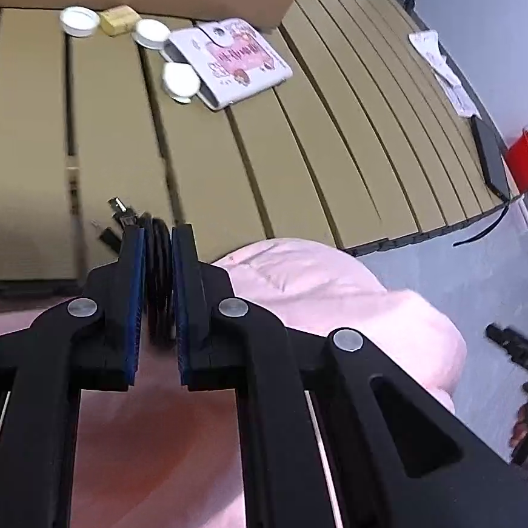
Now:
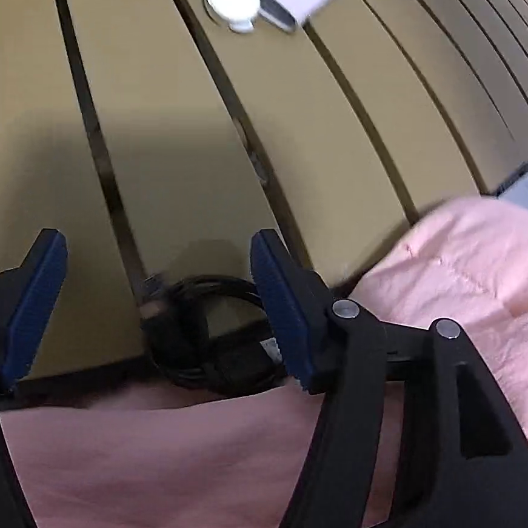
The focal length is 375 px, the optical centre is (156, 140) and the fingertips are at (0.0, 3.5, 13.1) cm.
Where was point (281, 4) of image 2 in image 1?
[212, 91]
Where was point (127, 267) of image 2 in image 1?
[73, 230]
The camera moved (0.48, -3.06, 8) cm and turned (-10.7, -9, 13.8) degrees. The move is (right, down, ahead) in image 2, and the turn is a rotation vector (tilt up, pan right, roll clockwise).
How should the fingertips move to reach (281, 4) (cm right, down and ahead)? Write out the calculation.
Match in image 1: (212, 91)
Lens distortion: too large to triangulate
Depth ~ 16.7 cm
Right of the camera ~ 6.1 cm
Down from the camera ~ -6.6 cm
From the fingertips = (right, down, depth) - fingertips = (6.1, -6.6, 16.7) - (0.0, 3.5, 13.1) = (6.1, -10.1, 3.6) cm
Between the fingers? no
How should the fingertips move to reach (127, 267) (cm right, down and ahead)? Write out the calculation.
Match in image 1: (73, 230)
Lens distortion: small
With the camera's turn undone = (73, 230) rotated by (10.7, 9, -13.8) degrees = (149, 167)
Shift in y = 167 - 267 = -100 px
Pixels from centre = 167 - 140 = 27 px
Depth = (focal length * move down - pixels from centre * move ahead) / shift = (375 * (-3.06) - 27 * 8) / (-100) = (-1147.5 - 216) / (-100) = -1363.5 / (-100) = 13.6 cm
Right of the camera ~ -1.1 cm
Down from the camera ~ 4.8 cm
From the fingertips = (right, down, depth) - fingertips = (-1.1, 4.8, 13.6) - (0.0, 3.5, 13.1) = (-1.1, 1.3, 0.5) cm
Between the fingers? maybe
